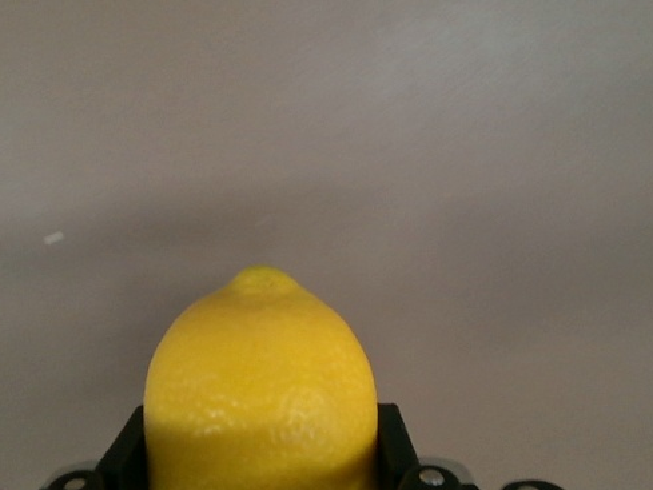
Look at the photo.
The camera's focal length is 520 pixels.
Input: What's the distance to the lemon at [262, 415] from the camera position?
Output: About 11.7 cm from the camera.
Input: Estimate the distance from the camera to the surface at [247, 107].
Output: The camera is 27.1 cm from the surface at [247, 107].
Input: Check which of the surface at [561, 363] and the surface at [242, 62] is farther from the camera.
Output: Looks like the surface at [561, 363].
Input: What is the distance between the camera and the surface at [47, 116]?
Output: Its depth is about 26.7 cm.
Input: how far between the lemon at [262, 415] and the surface at [47, 116]
Output: About 22.8 cm.
Input: How far back from the lens is the surface at [410, 83]?
Output: I'd estimate 27.2 cm.
Input: How far into the scene is the surface at [164, 200], counting from the camera?
Output: Around 27.9 cm.
Input: Along the viewing direction, how far away is the surface at [70, 124]?
Output: Somewhere near 26.8 cm.
